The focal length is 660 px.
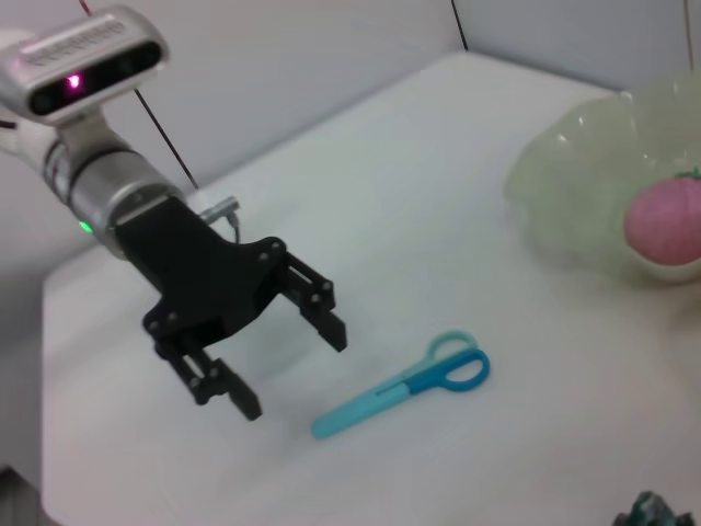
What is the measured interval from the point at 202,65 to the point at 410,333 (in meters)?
0.462

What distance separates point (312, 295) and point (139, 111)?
49.6cm

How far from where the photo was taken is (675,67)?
0.554 meters

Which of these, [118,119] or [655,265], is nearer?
[655,265]

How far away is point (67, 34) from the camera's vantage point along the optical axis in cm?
33.6

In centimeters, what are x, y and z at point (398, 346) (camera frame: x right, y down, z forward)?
(2.9, 5.9, 47.1)

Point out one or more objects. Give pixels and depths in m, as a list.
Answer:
- scissors [405, 382]: 0.433 m

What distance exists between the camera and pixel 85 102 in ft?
1.115

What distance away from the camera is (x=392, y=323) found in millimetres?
493

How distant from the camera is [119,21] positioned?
343mm

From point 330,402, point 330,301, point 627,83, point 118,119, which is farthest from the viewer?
point 118,119

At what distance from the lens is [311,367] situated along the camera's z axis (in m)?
0.488

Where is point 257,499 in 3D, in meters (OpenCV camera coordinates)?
(-0.062, 0.145, 0.412)

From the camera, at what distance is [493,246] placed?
522 mm

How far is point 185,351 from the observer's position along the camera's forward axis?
347 millimetres

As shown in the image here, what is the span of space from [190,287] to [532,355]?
0.706ft

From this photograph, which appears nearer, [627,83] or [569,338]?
[569,338]

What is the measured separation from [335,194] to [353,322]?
0.705ft
